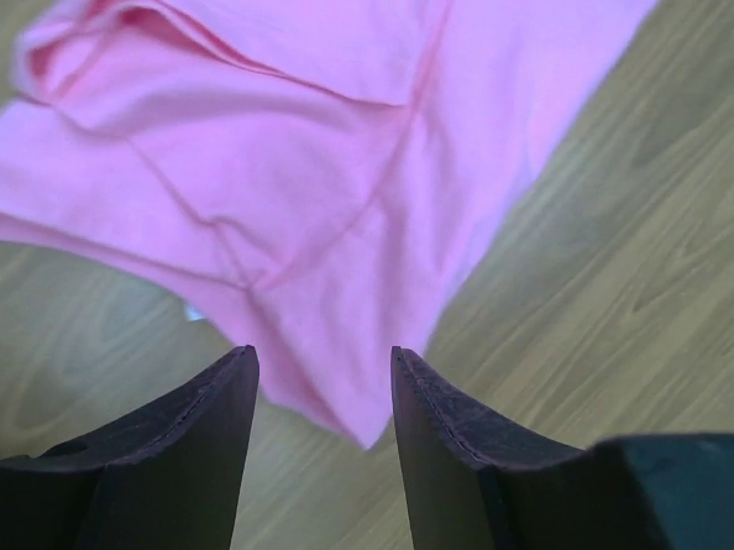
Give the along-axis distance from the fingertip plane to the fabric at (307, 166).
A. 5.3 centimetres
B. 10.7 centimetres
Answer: B. 10.7 centimetres
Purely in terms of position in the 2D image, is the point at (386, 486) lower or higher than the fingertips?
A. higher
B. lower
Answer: B. lower
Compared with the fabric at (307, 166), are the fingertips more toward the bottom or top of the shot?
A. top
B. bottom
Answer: B. bottom
